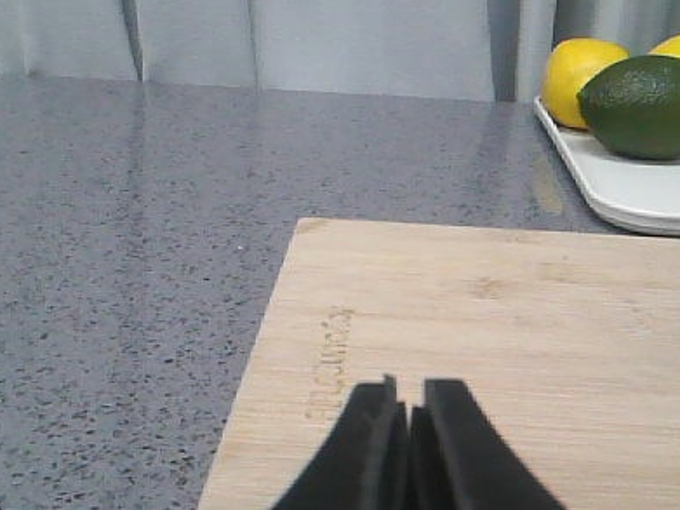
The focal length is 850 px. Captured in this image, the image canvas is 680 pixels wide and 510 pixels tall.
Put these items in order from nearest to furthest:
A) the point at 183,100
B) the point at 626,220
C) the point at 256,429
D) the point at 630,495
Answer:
the point at 630,495, the point at 256,429, the point at 626,220, the point at 183,100

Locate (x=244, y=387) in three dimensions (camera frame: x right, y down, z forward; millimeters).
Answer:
(-29, 40, 263)

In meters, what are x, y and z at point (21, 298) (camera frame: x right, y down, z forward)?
(-0.124, 0.017, 0.347)

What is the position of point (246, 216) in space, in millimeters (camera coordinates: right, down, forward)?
(-47, -19, 434)

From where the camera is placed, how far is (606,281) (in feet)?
1.113

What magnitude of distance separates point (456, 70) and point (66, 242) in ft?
1.256

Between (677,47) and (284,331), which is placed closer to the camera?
(284,331)

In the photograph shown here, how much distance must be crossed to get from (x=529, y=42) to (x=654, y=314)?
15.86 inches

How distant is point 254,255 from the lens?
39.1 centimetres

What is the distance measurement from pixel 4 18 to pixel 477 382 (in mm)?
554

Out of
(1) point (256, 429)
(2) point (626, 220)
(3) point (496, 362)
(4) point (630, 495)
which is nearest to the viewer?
(4) point (630, 495)

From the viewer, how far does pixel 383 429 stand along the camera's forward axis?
0.344 ft

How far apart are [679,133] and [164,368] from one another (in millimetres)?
356

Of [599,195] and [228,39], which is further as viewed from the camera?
[228,39]

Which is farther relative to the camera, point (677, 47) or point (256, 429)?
point (677, 47)

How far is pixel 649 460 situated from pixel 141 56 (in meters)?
0.555

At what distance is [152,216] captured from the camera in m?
0.431

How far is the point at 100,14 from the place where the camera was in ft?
2.197

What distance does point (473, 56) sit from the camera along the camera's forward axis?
0.675 meters

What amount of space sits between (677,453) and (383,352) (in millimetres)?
96

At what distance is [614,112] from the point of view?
0.513 m

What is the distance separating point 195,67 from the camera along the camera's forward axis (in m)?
0.685

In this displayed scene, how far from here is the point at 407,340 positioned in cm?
29.2
